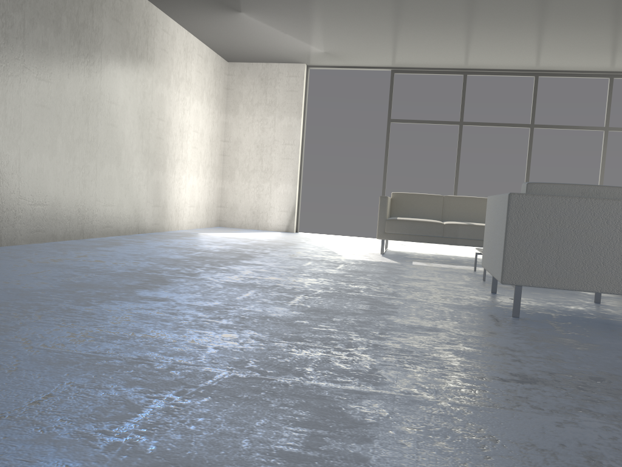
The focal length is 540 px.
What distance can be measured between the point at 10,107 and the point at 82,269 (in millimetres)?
1636

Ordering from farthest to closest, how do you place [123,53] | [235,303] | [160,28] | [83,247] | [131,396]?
[160,28], [123,53], [83,247], [235,303], [131,396]

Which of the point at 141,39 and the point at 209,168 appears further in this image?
the point at 209,168

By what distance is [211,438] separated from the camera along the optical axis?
1.09 meters

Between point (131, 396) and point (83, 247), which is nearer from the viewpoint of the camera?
point (131, 396)

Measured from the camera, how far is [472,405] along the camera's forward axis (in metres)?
1.37

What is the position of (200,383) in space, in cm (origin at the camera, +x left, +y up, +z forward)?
(28, -39, 139)

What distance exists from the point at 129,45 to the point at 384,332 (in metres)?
4.58

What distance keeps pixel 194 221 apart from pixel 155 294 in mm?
4951

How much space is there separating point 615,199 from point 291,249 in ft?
10.8

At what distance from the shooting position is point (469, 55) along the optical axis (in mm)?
6958

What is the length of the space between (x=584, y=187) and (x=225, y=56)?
6341mm

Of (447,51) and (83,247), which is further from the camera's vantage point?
(447,51)

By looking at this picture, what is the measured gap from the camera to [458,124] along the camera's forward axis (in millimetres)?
7707

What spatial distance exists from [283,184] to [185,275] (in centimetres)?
498

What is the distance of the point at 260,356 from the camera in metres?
1.66

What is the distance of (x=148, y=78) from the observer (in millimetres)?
5874

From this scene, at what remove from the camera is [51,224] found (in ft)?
14.8

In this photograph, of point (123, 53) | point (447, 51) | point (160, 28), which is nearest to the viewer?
point (123, 53)

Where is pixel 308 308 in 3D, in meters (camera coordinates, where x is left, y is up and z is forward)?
(0.01, -0.34, 2.46)

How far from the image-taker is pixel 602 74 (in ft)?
24.0

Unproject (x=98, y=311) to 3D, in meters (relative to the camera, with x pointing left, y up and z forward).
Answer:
(0.84, -0.31, 2.13)

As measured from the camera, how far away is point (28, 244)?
4.22 m
